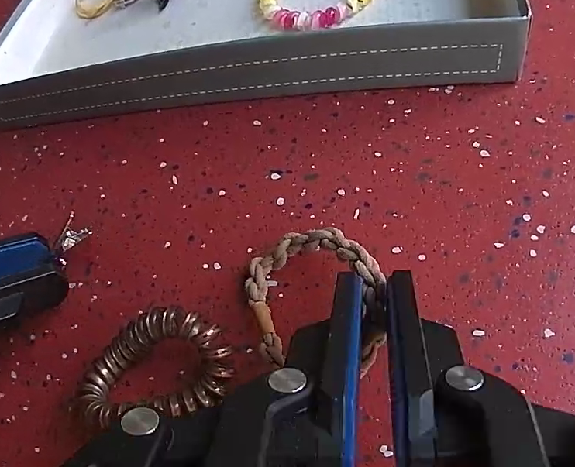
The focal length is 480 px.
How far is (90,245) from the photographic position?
0.652 ft

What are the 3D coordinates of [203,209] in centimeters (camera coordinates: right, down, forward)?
(-3.4, -0.9, 19.2)

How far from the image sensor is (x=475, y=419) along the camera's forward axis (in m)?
0.067

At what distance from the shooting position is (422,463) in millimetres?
65

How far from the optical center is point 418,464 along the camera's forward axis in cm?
6.5

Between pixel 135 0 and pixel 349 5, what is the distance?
14.8cm

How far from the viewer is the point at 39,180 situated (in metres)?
0.227

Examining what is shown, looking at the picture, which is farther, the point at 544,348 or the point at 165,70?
the point at 165,70

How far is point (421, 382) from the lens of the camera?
0.075 m

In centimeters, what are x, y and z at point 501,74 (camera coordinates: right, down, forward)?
(8.8, -6.5, 17.5)

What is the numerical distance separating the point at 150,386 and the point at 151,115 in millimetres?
129

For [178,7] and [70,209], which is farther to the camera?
[178,7]

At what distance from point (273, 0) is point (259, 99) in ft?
0.191

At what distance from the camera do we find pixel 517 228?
155 millimetres

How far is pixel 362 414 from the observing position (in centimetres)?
14.3

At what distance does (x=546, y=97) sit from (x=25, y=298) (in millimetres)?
222

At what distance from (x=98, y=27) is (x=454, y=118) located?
228mm

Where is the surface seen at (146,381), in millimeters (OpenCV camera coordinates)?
(-53, 55, 166)

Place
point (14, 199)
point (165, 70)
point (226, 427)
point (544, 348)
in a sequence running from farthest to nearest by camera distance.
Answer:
point (14, 199) > point (165, 70) > point (544, 348) > point (226, 427)

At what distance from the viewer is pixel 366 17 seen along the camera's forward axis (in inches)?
8.35

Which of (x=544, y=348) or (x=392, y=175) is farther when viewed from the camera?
(x=392, y=175)

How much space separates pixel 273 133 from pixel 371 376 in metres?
0.107

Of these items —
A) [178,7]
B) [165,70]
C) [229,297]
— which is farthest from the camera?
[178,7]
